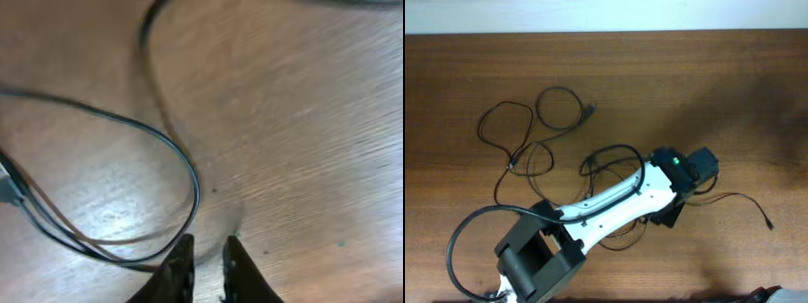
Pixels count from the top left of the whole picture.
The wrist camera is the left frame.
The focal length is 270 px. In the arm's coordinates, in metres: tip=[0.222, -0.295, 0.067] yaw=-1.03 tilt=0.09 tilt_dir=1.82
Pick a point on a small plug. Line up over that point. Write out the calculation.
Small plug: at (4, 180)
Going straight down, the gripper lands at: (224, 157)
Gap right in the image ≈ -0.150 m
Gap up in the image ≈ -0.025 m
Image right, in the arm's axes = (cos(yaw), sin(yaw)) = (cos(-1.03), sin(-1.03)) = (0.515, -0.857)
Image up, in the arm's axes = (-sin(yaw), cos(yaw)) = (0.857, 0.515)
Move = gap right * image right + gap up * image up = -0.150 * (0.515, -0.857) + (-0.025) * (0.857, 0.515) = (-0.099, 0.116) m
Target = tip + move = (0.222, -0.295) + (-0.099, 0.116) = (0.123, -0.179) m
Distance to move = sqrt((-0.099)^2 + 0.116^2) = 0.153 m
Lined up to begin with (within 0.02 m)? 0.153 >= 0.02, so no
